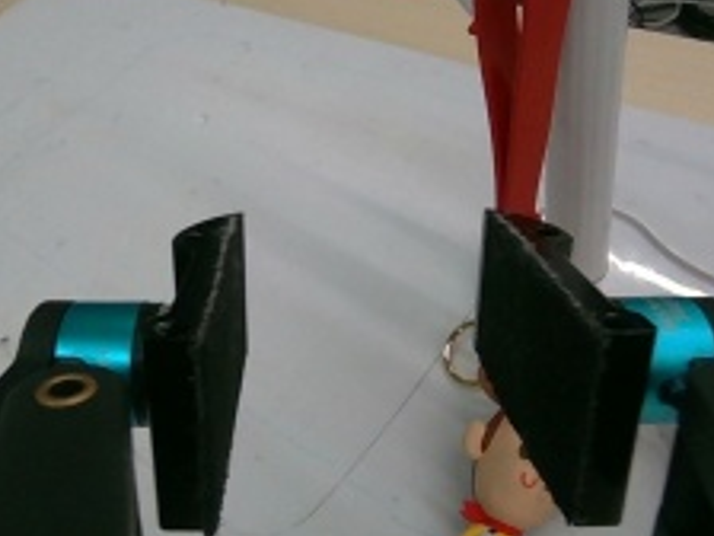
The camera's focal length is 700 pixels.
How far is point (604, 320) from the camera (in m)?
0.075
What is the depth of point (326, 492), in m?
0.223
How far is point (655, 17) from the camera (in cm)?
129.6
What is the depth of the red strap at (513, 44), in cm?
16.0
